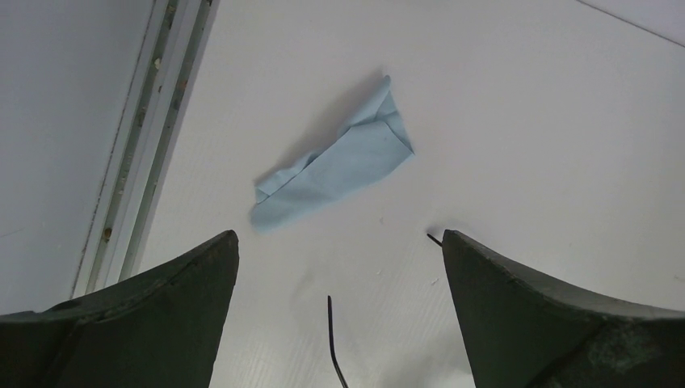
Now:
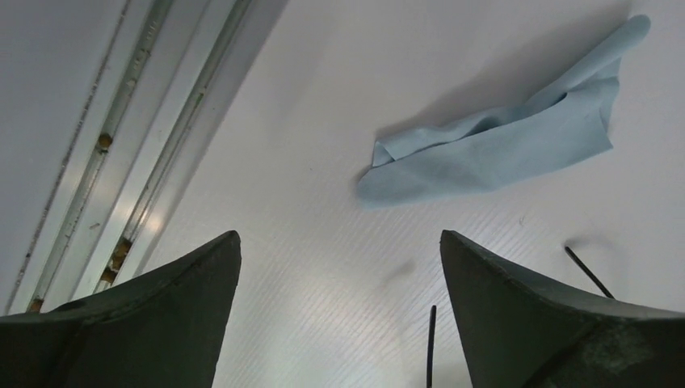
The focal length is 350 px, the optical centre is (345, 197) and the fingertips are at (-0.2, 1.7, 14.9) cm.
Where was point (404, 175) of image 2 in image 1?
[277, 203]
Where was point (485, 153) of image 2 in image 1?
[319, 176]
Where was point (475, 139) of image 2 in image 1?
[309, 168]
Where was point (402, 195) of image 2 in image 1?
[280, 217]
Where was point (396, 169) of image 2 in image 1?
[271, 201]
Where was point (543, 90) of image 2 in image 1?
[339, 129]
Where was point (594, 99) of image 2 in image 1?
[380, 127]
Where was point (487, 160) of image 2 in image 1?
[322, 180]
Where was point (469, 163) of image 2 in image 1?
[313, 185]
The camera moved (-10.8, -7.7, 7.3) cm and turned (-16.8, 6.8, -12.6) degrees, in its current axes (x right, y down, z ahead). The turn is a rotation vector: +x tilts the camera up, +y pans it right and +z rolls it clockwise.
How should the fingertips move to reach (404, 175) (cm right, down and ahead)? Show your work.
In image 1: (277, 203)
Lens distortion: small
With the camera's turn undone = (277, 203) rotated by (16.8, -6.8, 12.6) degrees = (241, 76)
Parallax in x = 241 − 404 = -163 px
Pixels from centre = 241 − 345 = -104 px
Depth = (focal length × move right − pixels from centre × move ahead) ÷ parallax = (350 × (-10.8) − (-104) × 7.3) ÷ (-163) = (-3780 − (-759.2)) ÷ (-163) = -3020.8 ÷ (-163) = 18.5 cm
Right of the camera = (x − centre x) × depth ÷ focal length = (404 − 345) × 18.5 ÷ 350 = 3.1 cm
Down from the camera = (y − centre y) × depth ÷ focal length = (175 − 197) × 18.5 ÷ 350 = -1.2 cm
Offset = (right, down, depth) − fingertips = (3.1, -1.2, 18.5) − (-0.2, 1.7, 14.9) = (3.3, -2.9, 3.6) cm
Is that point where the fingertips would close? no
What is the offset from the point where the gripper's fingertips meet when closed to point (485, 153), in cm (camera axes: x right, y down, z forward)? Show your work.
In image 1: (319, 176)
Lens distortion: small
With the camera's turn undone = (319, 176) rotated by (16.8, -6.8, 12.6) degrees = (291, 57)
Parallax in x = 291 − 485 = -194 px
Pixels from centre = 291 − 345 = -54 px
Depth = (focal length × move right − pixels from centre × move ahead) ÷ parallax = (350 × (-10.8) − (-54) × 7.3) ÷ (-194) = (-3780 − (-394.2)) ÷ (-194) = -3385.8 ÷ (-194) = 17.5 cm
Right of the camera = (x − centre x) × depth ÷ focal length = (485 − 345) × 17.5 ÷ 350 = 7.0 cm
Down from the camera = (y − centre y) × depth ÷ focal length = (153 − 197) × 17.5 ÷ 350 = -2.2 cm
Offset = (right, down, depth) − fingertips = (7.0, -2.2, 17.5) − (-0.2, 1.7, 14.9) = (7.2, -3.9, 2.6) cm
Is that point where the fingertips would close? no
